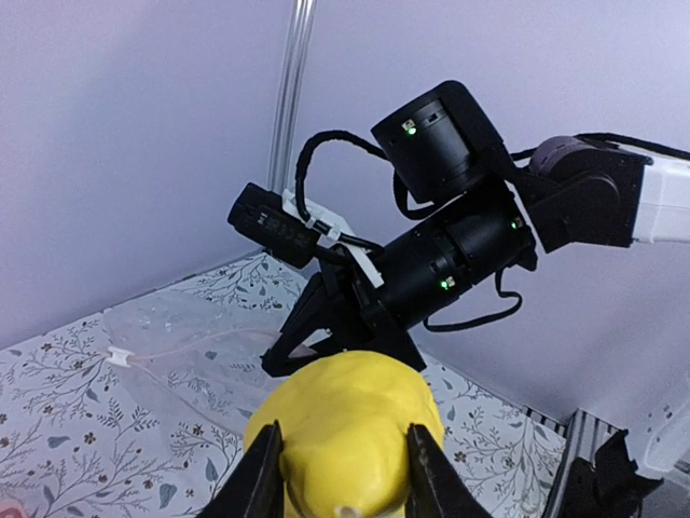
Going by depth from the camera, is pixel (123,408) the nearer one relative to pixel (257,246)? yes
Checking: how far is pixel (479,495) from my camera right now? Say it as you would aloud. fifteen inches
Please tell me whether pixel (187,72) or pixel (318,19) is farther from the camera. pixel (318,19)
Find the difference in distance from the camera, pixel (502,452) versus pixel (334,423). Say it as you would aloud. fourteen inches
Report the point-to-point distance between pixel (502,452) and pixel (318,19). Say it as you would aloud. thirty-two inches
